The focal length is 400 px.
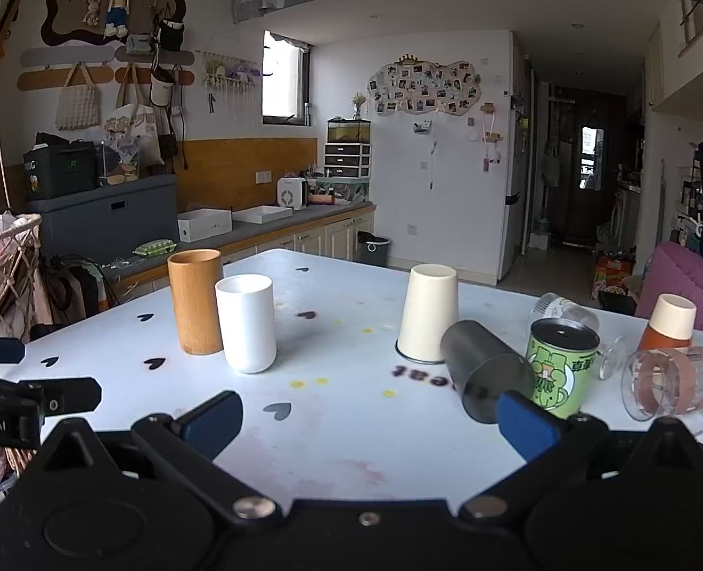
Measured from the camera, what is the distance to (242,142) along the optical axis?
8.455 ft

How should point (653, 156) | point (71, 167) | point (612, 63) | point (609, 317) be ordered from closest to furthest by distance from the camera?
point (609, 317)
point (71, 167)
point (653, 156)
point (612, 63)

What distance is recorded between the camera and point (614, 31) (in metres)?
1.676

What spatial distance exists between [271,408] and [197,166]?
7.556 ft

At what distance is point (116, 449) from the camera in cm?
7.8

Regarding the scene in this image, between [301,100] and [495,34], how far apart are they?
5.504 feet

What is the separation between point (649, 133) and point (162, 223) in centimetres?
297.8

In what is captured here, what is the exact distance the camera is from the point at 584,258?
362.9cm

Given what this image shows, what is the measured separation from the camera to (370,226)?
125.91 inches

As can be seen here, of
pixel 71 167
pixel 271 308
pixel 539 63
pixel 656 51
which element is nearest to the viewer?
pixel 271 308

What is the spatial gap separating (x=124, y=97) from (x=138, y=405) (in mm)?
2074

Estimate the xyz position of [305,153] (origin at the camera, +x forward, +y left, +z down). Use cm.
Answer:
(317.8, 39.3, -110.5)

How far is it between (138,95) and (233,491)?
2.372 metres

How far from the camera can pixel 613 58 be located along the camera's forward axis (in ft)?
7.214

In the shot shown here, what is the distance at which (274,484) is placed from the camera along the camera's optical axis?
276 millimetres

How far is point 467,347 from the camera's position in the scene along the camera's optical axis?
0.367 meters

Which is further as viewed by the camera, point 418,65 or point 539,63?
point 539,63

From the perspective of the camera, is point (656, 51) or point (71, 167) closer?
point (71, 167)

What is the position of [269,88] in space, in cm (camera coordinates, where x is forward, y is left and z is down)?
(278.1, 65.4, -153.8)

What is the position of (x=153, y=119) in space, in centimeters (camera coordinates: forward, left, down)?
(184.8, 109.8, -91.5)

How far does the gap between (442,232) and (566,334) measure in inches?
106.88

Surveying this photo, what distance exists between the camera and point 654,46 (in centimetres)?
152.9

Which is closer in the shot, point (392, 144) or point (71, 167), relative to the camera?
point (71, 167)
